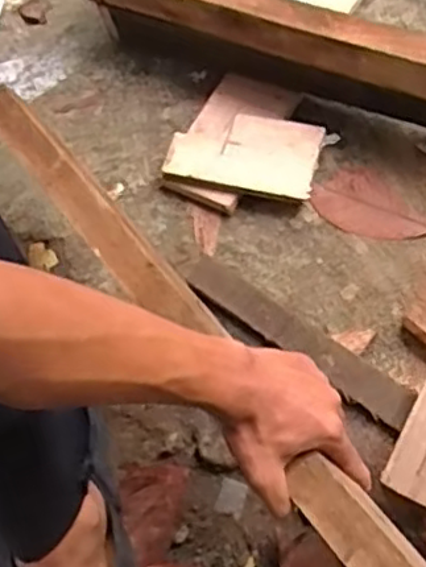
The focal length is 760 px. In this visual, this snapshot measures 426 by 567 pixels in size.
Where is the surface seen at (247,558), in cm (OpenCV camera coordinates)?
(3.6, 27.8, 78.1)

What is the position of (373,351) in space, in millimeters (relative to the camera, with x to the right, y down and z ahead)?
(175, 74, 815)

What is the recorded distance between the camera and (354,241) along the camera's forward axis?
34.14 inches

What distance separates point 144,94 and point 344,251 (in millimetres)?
349

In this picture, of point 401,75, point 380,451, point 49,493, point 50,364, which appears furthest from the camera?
point 401,75

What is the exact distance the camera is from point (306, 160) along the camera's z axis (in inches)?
34.62

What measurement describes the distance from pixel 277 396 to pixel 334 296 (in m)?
0.316

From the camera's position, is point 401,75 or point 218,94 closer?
point 401,75

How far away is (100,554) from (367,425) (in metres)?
0.261

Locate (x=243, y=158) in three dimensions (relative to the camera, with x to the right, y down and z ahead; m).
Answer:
(0.037, -0.148, 0.903)

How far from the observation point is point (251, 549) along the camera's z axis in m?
0.785

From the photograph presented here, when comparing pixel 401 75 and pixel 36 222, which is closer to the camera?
pixel 401 75

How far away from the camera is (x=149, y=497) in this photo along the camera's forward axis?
80.4 cm

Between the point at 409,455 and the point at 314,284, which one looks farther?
the point at 314,284

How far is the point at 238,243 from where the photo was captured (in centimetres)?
89.3

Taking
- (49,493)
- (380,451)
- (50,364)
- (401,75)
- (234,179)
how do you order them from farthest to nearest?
(234,179), (401,75), (380,451), (49,493), (50,364)

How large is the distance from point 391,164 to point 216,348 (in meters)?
0.473

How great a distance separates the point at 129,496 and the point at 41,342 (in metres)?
0.444

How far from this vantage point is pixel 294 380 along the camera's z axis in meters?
0.568

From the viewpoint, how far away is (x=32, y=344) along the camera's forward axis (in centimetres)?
40.1

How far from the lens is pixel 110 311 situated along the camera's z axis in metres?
0.437

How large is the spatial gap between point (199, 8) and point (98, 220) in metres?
0.339

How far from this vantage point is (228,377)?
525mm
